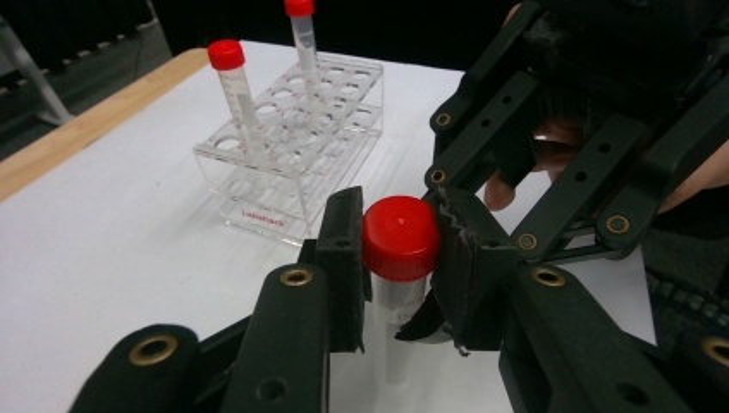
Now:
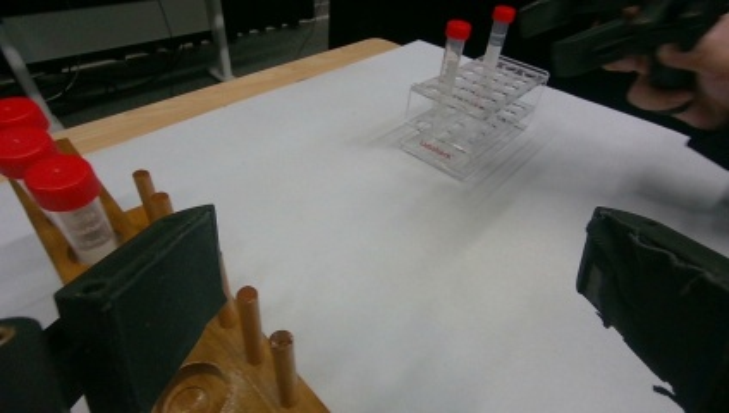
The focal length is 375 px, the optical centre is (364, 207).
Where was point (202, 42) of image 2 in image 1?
[19, 83]
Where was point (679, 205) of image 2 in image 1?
hidden
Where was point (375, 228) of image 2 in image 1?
hidden
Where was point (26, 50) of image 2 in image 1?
out of view
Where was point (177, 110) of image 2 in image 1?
out of view
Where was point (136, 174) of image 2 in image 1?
out of view
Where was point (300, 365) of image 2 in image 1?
out of view
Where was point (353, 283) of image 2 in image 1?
out of view
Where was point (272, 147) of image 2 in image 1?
[27, 289]
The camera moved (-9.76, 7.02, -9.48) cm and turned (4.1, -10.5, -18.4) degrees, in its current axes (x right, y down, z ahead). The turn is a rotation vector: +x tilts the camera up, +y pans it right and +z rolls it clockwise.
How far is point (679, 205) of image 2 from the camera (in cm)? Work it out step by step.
Same point in image 1: hidden, so can't triangulate
Depth: about 37.1 cm
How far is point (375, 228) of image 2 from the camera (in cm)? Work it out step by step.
Same point in image 1: hidden, so can't triangulate
Depth: about 31.6 cm
